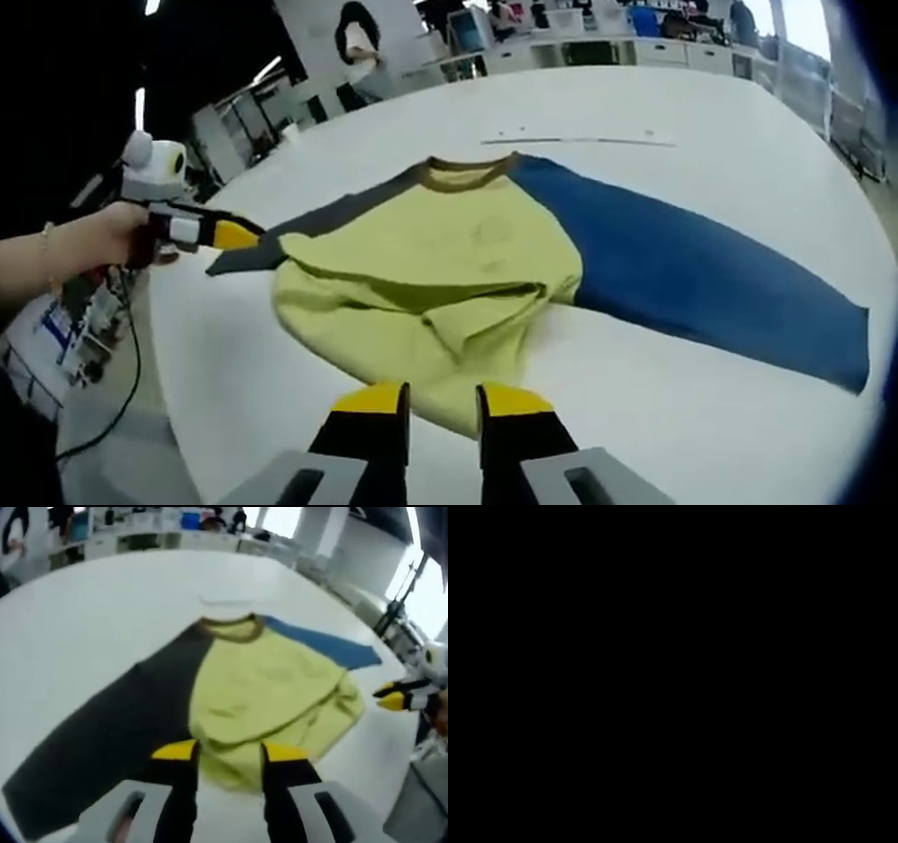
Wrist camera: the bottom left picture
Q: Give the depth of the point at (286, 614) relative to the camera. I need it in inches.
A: Approximately 17.0 inches
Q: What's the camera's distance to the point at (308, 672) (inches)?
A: Approximately 11.3 inches
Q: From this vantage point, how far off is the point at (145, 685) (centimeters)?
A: Approximately 21.1 centimeters
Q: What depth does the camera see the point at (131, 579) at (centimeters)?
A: Approximately 41.1 centimeters
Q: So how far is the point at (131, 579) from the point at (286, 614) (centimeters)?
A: Approximately 45.1 centimeters
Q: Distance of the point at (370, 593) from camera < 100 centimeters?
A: No
